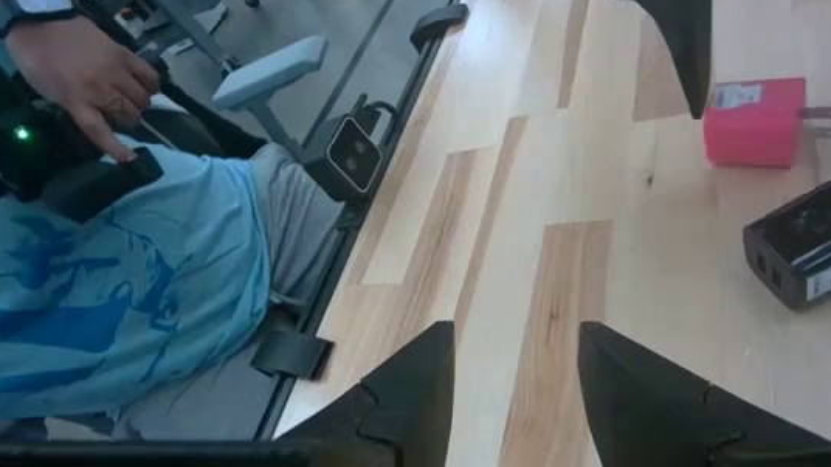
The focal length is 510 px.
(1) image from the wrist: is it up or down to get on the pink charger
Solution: up
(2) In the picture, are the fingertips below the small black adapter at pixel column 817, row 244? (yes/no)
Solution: yes
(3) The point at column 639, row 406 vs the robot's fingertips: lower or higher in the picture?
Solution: lower
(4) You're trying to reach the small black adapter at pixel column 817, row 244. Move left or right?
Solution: right
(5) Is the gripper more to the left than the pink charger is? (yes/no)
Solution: yes
